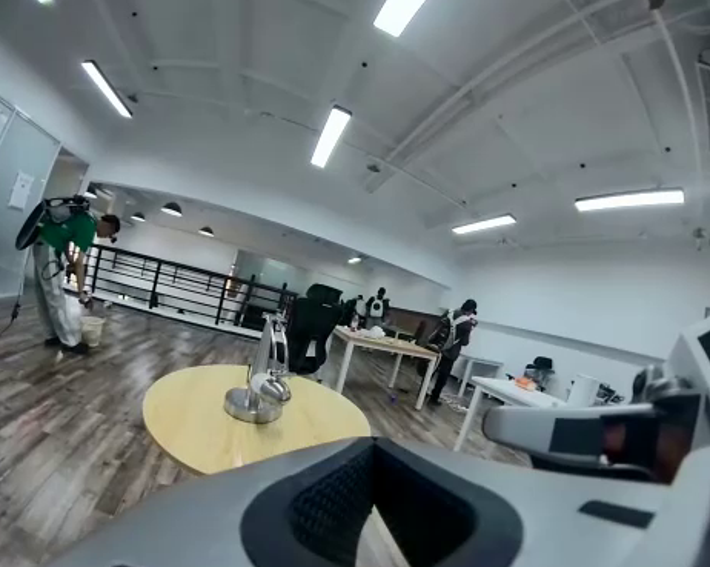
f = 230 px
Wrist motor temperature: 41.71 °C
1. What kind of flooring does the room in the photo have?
Wood-look planks
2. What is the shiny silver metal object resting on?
A rounded yellowish tabletop
3. Along the viewing direction, how far away is the lamp @ (258,384)? Measure in m.
0.46 m
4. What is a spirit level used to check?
A spirit level is used to check whether a surface is perfectly horizontal or vertical.
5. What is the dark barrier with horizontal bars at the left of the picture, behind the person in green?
It is a metal railing.
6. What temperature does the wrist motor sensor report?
The wrist motor sensor reports 41.71 °C.
